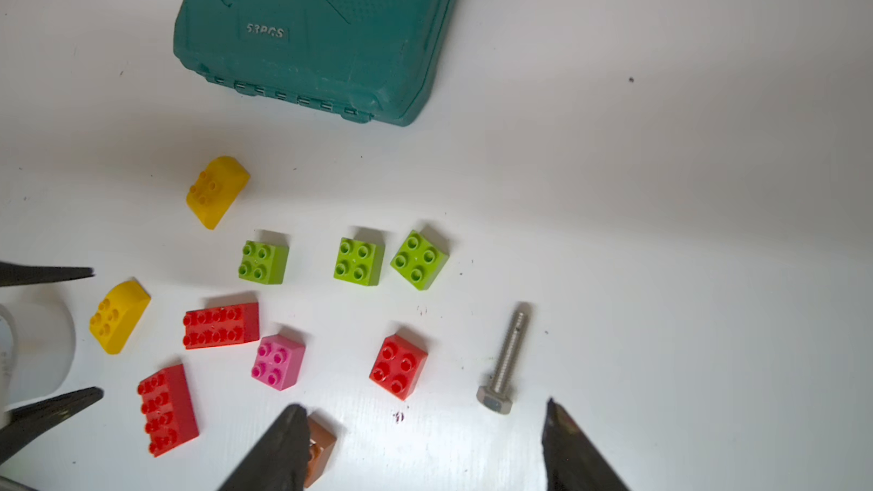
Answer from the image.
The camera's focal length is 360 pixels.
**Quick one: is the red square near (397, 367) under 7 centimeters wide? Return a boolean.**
True

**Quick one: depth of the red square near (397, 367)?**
26.8 centimeters

